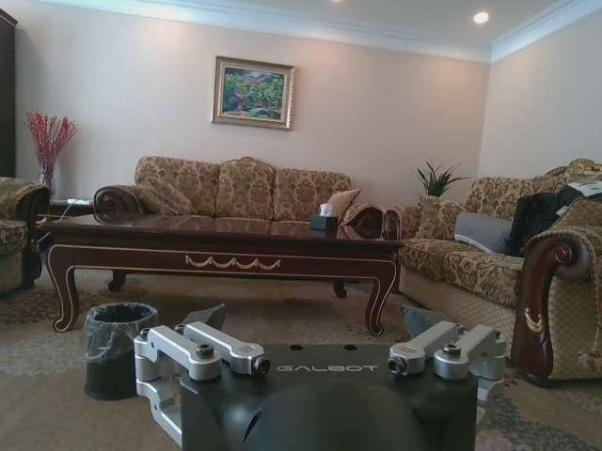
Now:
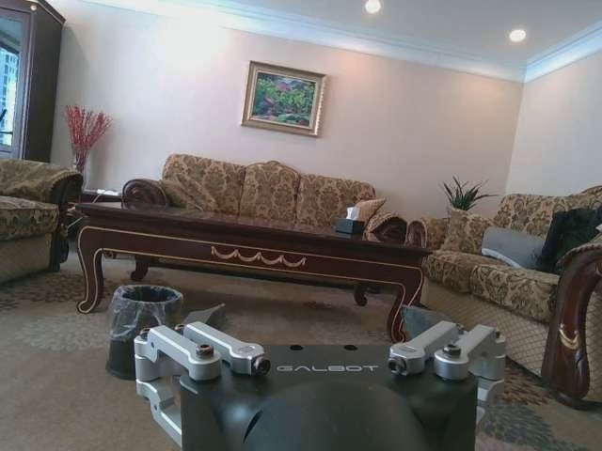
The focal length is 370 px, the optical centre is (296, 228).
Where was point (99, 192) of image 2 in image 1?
[69, 201]
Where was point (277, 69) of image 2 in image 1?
[245, 62]
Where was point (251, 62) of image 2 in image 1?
[217, 57]
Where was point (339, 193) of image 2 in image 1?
[314, 185]
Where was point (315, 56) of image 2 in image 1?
[282, 48]
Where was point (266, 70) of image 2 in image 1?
[233, 65]
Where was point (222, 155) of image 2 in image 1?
[194, 154]
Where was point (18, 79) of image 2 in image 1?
out of view
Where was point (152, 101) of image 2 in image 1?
[118, 103]
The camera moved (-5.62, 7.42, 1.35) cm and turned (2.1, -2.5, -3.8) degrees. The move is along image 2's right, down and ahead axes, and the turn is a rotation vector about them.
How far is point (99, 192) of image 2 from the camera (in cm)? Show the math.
Same point in image 1: (69, 201)
Lens distortion: small
With the camera's turn undone = (69, 201) rotated by (-2.1, 2.5, 3.8) degrees = (93, 201)
Parallax in y = 201 - 192 = 9 px, too small to triangulate
Estimated depth ≈ 288.6 cm
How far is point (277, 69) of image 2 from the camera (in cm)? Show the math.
Same point in image 1: (245, 62)
Lens distortion: small
With the camera's turn undone = (245, 62) rotated by (-2.1, 2.5, 3.8) degrees = (272, 76)
Parallax in y = 76 - 69 = 7 px, too small to triangulate
Estimated depth ≈ 370.8 cm
